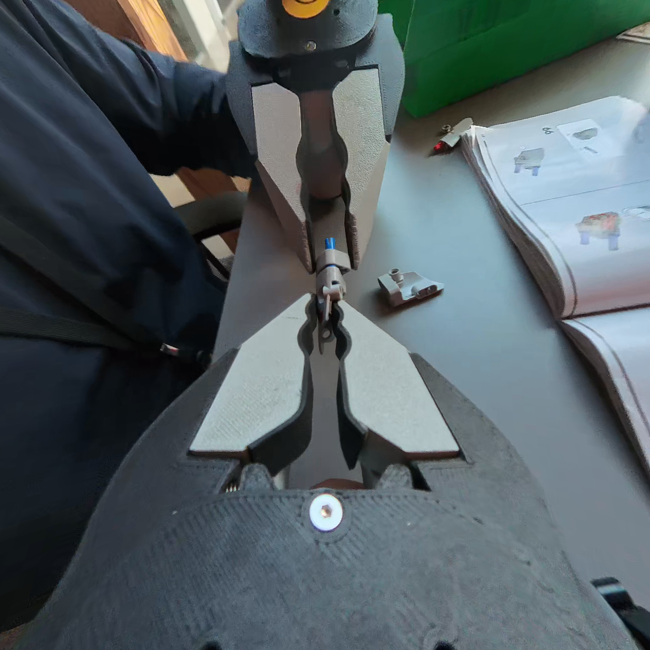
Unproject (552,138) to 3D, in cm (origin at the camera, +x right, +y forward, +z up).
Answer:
(18.4, 22.1, 15.1)

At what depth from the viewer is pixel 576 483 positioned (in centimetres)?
12.3

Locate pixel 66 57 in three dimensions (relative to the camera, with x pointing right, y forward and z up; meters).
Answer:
(-0.220, 0.233, 0.229)

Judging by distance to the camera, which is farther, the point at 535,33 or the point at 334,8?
the point at 535,33

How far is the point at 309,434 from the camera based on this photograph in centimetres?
7.7

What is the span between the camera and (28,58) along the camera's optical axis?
199mm

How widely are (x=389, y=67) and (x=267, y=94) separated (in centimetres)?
6.4

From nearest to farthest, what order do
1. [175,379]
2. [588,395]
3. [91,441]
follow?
[588,395] < [91,441] < [175,379]

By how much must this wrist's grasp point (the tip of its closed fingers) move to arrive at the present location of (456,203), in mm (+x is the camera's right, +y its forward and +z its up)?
(106, 66, 83)

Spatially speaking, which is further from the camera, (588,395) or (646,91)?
(646,91)

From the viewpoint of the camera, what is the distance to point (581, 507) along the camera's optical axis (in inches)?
4.70

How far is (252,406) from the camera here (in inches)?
2.94

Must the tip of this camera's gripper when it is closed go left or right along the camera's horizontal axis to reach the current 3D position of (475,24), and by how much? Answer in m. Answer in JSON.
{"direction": "right", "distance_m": 0.126}

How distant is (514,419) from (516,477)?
0.328ft

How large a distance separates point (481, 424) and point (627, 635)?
79 millimetres

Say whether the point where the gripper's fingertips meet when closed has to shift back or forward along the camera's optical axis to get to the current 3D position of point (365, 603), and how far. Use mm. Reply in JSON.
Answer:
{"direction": "back", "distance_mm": 113}

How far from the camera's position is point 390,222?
0.745 ft

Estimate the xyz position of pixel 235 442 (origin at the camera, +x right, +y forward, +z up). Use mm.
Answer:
(-22, 65, -28)

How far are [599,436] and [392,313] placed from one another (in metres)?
0.12

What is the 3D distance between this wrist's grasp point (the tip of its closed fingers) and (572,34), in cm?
36.2

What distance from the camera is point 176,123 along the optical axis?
0.990 feet

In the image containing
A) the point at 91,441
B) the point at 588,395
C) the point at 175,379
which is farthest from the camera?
the point at 175,379

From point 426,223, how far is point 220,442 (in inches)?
8.43

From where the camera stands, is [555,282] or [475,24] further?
[475,24]

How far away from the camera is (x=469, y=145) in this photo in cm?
23.5

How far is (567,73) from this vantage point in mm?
261

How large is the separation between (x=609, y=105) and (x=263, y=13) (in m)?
0.28
